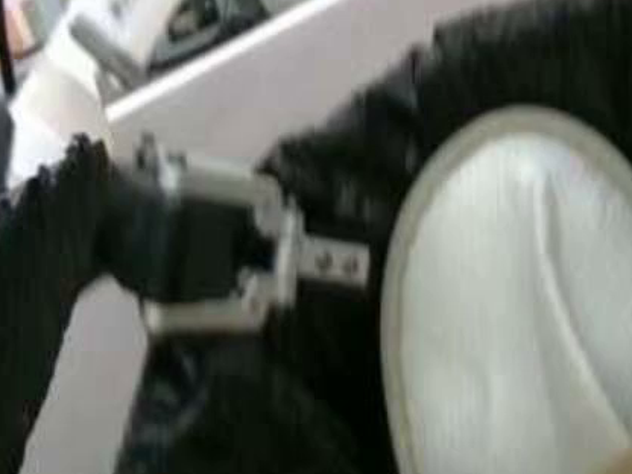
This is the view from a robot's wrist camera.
| viewer distance to the point at x=155, y=260 (centimetres) | 25.1 |
| viewer distance to the point at x=629, y=189 (centimetres) | 25.4 |
| viewer distance to the point at x=161, y=268 (centimetres) | 25.2 |
